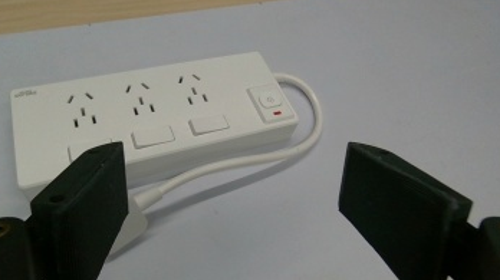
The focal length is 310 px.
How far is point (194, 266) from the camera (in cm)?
20.8
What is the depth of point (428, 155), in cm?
28.4
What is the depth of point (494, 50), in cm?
39.0
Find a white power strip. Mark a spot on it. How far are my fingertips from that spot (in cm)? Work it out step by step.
Where the fingertips would meet: at (242, 177), depth ≈ 11.2 cm
White power strip: at (147, 112), depth ≈ 23.6 cm
Forward = object depth - fingertip depth = 23.6 - 11.2 = 12.4 cm
Right of the fingertips ≈ -6.0 cm
Down from the fingertips ≈ -4.2 cm
Straight-line distance = √(forward² + right² + down²) = √(12.4² + (-6.0)² + (-4.2)²) = 14.4 cm
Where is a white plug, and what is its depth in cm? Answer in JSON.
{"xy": [138, 214], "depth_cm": 19.7}
